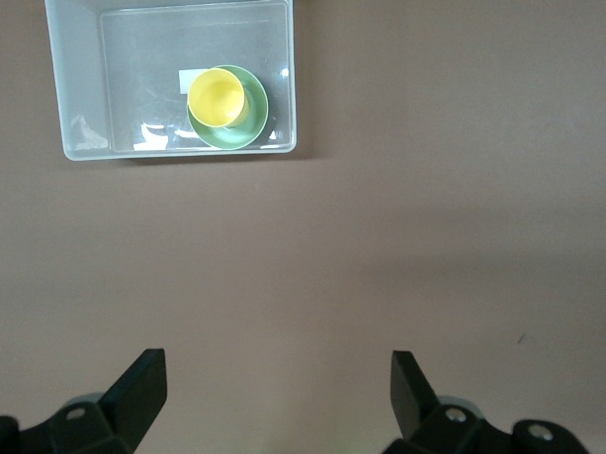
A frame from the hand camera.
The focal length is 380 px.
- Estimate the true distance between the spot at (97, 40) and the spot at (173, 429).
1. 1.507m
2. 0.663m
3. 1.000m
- 2. 0.663m
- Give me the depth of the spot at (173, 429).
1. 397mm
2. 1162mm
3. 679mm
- 3. 679mm
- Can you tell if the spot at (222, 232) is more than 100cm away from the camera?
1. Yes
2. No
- 2. No
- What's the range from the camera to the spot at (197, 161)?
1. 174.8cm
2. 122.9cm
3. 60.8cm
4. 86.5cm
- 3. 60.8cm
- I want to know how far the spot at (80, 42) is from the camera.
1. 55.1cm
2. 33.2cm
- 1. 55.1cm
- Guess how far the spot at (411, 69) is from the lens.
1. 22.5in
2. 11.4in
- 1. 22.5in
